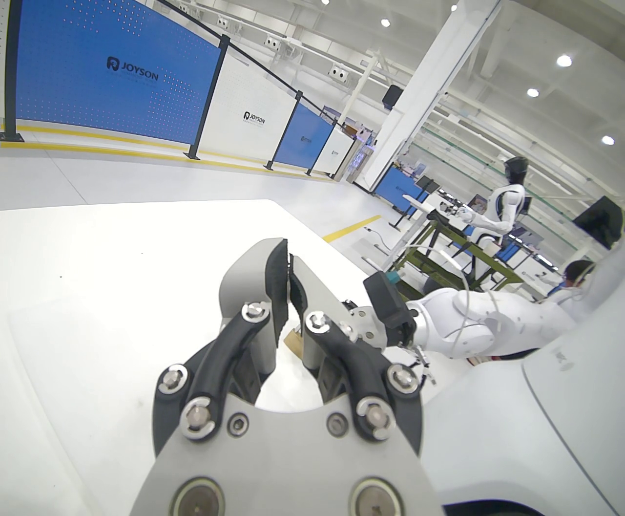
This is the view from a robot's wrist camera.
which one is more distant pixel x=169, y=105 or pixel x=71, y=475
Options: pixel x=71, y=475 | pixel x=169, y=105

pixel x=169, y=105

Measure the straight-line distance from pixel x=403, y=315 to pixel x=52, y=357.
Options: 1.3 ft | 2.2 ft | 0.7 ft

1.3 ft

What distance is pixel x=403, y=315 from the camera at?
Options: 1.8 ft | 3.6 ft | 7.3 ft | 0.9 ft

0.9 ft

